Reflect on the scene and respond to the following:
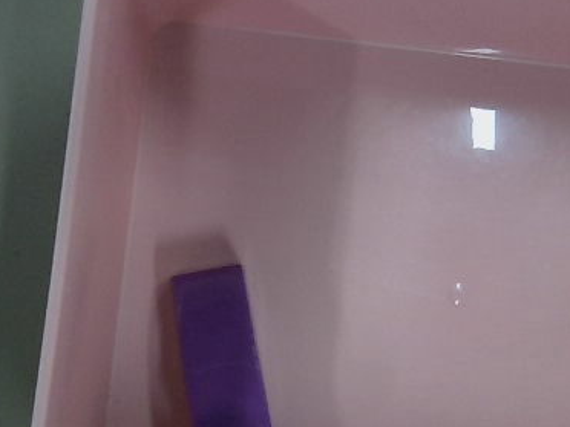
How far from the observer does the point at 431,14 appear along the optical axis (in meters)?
0.298

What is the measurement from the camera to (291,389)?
0.321m

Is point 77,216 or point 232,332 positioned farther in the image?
point 232,332

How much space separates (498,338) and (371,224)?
7.8 cm

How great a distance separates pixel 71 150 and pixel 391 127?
16.3 cm

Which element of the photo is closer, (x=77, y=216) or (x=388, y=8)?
(x=77, y=216)

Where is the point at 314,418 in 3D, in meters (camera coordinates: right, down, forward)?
(0.013, 0.092, 0.321)

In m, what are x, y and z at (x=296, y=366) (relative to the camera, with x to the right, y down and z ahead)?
(0.005, 0.069, 0.321)

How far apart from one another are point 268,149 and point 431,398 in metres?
0.135

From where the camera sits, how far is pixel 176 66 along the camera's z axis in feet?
1.062

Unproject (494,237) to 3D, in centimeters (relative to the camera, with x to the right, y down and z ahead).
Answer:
(9.5, 1.1, 33.4)

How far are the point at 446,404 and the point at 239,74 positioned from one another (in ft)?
0.581

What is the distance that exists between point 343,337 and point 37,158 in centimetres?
16.1

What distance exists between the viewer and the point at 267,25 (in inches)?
12.67

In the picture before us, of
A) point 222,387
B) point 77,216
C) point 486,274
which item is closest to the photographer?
point 77,216

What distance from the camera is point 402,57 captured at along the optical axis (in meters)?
0.335

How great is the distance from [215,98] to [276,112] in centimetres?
2.9

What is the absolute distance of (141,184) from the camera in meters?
0.319

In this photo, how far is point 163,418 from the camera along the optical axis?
0.314 m

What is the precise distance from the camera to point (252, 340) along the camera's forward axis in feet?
0.962

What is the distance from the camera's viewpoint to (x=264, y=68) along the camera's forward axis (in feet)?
1.076

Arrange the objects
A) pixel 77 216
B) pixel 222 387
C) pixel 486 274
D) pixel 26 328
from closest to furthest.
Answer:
pixel 77 216, pixel 222 387, pixel 26 328, pixel 486 274

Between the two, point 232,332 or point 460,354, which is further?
point 460,354
